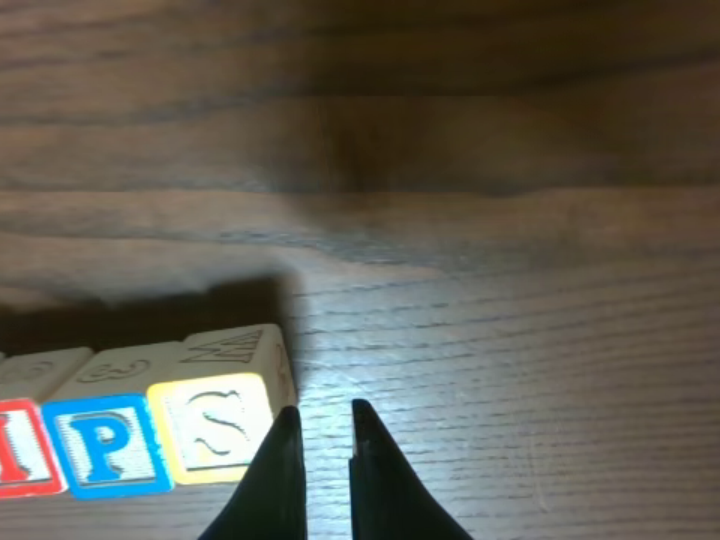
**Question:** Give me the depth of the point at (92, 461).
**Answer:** about 11.5 cm

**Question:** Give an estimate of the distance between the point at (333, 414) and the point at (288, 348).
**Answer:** about 2.6 cm

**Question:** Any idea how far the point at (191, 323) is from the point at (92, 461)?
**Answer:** about 4.5 cm

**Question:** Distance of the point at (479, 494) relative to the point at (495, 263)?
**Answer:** about 7.6 cm

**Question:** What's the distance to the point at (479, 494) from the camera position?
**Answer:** about 15.9 cm

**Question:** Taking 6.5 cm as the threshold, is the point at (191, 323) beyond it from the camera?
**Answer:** yep

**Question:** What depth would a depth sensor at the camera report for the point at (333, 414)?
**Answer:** about 15.1 cm

